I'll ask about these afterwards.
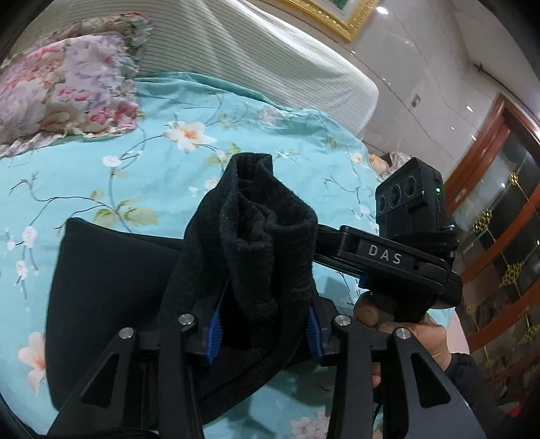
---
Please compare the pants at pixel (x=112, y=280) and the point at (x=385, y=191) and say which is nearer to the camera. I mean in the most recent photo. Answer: The pants at pixel (x=112, y=280).
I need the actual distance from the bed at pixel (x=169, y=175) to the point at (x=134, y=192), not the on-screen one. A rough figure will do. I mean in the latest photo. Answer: Around 6 centimeters.
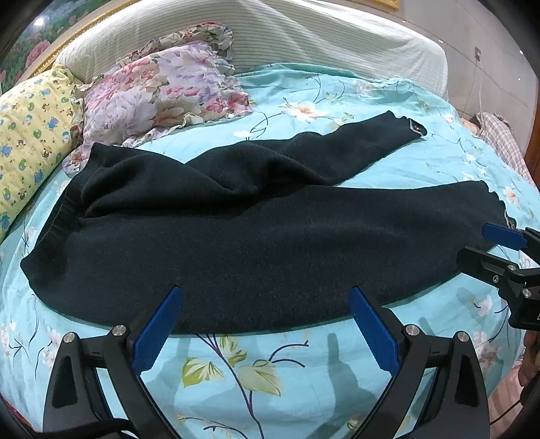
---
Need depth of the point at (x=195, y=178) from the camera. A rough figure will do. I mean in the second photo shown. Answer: Around 20 centimeters.
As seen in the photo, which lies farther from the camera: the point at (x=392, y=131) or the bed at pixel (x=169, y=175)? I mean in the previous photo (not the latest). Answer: The point at (x=392, y=131).
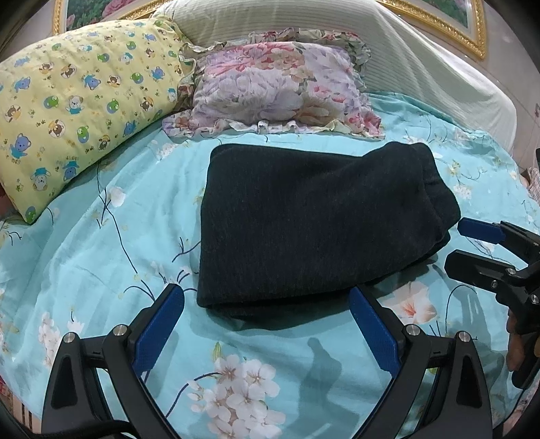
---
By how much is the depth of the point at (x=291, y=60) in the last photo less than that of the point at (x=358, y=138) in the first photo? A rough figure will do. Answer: 42 centimeters.
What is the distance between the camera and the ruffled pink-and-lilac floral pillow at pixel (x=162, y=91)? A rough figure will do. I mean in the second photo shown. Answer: Around 32 centimeters.
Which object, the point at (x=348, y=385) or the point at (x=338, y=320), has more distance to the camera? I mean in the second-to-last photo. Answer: The point at (x=338, y=320).
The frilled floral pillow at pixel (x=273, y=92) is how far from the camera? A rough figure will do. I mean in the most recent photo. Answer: Around 35 centimeters.
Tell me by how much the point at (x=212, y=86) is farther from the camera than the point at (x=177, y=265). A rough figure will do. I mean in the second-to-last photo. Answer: Around 19 centimeters.
